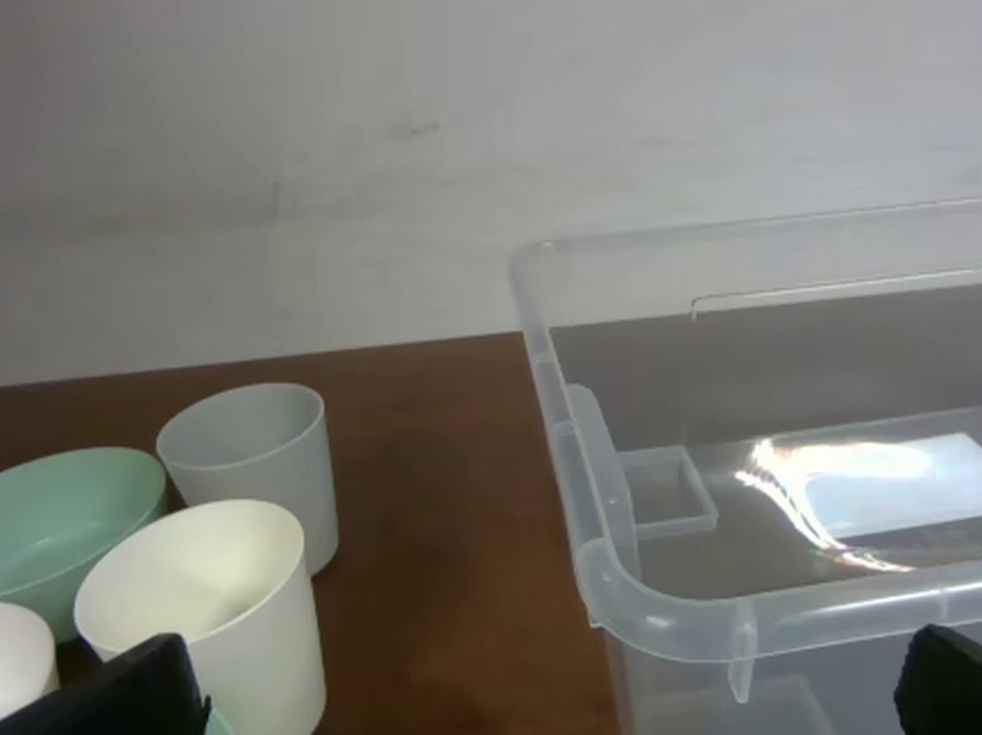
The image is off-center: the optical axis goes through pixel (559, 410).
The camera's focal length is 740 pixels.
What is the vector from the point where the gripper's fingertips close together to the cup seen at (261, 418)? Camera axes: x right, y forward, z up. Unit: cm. (-15.1, 28.0, 2.9)
